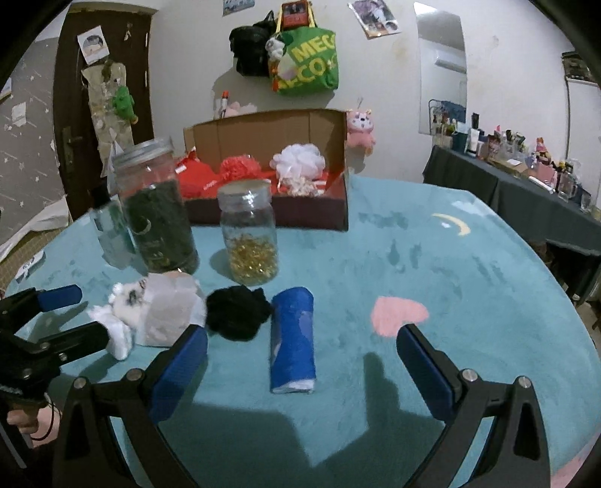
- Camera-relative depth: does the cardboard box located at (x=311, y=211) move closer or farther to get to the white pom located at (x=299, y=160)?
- Farther.
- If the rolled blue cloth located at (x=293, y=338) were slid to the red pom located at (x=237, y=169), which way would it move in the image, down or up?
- Up.
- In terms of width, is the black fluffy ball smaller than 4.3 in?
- Yes.
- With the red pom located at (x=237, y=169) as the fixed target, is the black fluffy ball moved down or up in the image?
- Up.
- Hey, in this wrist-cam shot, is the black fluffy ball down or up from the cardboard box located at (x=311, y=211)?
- Down.
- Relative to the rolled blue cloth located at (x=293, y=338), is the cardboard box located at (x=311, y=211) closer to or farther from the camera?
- Farther.
